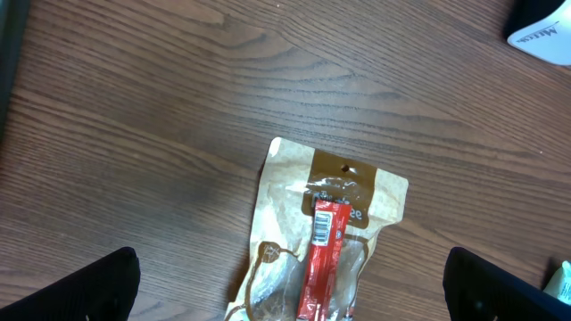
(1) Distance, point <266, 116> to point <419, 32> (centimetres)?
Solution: 17.5
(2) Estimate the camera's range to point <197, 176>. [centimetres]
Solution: 27.5
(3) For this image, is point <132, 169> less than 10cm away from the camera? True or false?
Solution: False
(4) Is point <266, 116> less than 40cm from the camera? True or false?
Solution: True
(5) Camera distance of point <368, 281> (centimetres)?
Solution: 32.7
